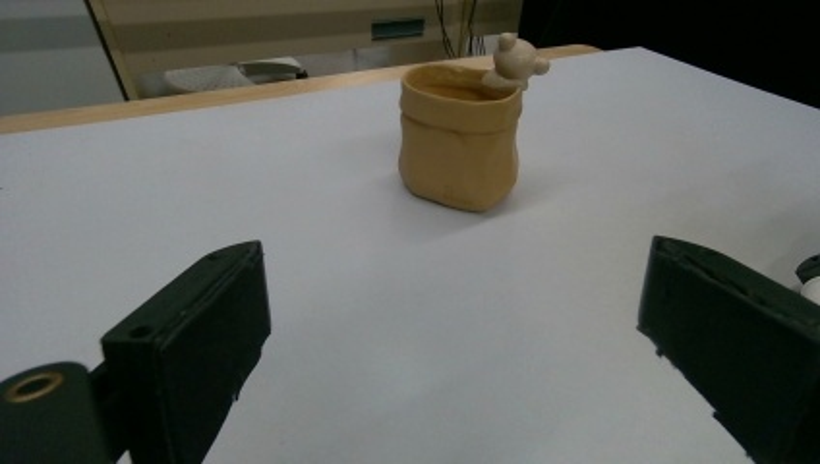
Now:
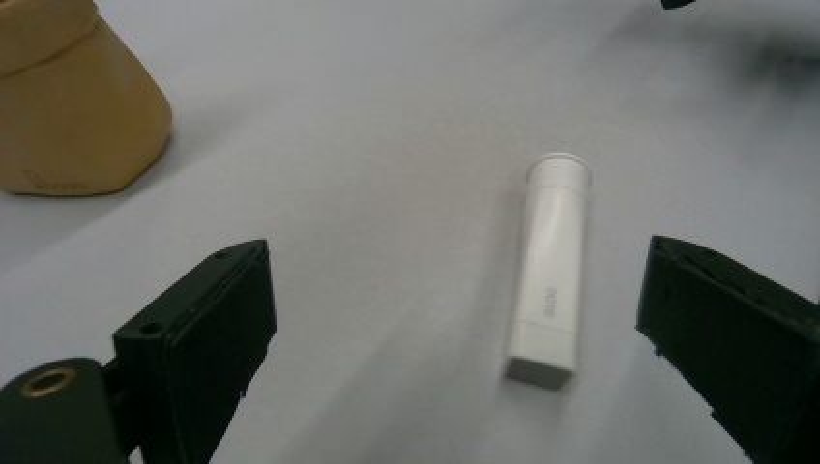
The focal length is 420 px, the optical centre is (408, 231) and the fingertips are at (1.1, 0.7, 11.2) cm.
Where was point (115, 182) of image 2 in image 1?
[485, 206]
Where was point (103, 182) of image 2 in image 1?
[481, 205]
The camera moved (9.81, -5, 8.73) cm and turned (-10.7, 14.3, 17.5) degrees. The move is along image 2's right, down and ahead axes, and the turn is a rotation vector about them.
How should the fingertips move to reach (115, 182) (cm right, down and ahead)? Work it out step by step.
Match in image 1: (485, 206)
Lens distortion: small
Without the rotation = (485, 206) rotated by (10.7, -14.3, -17.5) degrees = (358, 120)
Disparity in x = 358 - 115 = 243 px
Pixels from centre = 358 - 408 = -50 px
Depth = (focal length * move right - pixels from centre * move ahead) / disparity = (420 * 9.81 - (-50) * 8.73) / 243 = (4120.2 - (-436.5)) / 243 = 4556.7 / 243 = 18.8 cm
Right of the camera: about -13.3 cm
Down from the camera: about -2.2 cm
From the fingertips = (right, down, depth) - fingertips = (-13.3, -2.2, 18.8) - (1.1, 0.7, 11.2) = (-14.4, -2.9, 7.6) cm
Between the fingers? no
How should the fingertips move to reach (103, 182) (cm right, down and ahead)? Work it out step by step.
Match in image 1: (481, 205)
Lens distortion: small
Without the rotation = (481, 205) rotated by (10.7, -14.3, -17.5) degrees = (354, 120)
Disparity in x = 354 - 103 = 251 px
Pixels from centre = 354 - 408 = -54 px
Depth = (focal length * move right - pixels from centre * move ahead) / disparity = (420 * 9.81 - (-54) * 8.73) / 251 = (4120.2 - (-471.42)) / 251 = 4591.62 / 251 = 18.3 cm
Right of the camera = (x - centre x) * depth / focal length = (103 - 408) * 18.3 / 420 = -13.3 cm
Down from the camera = (y - centre y) * depth / focal length = (182 - 231) * 18.3 / 420 = -2.1 cm
From the fingertips = (right, down, depth) - fingertips = (-13.3, -2.1, 18.3) - (1.1, 0.7, 11.2) = (-14.4, -2.8, 7.1) cm
Between the fingers? no
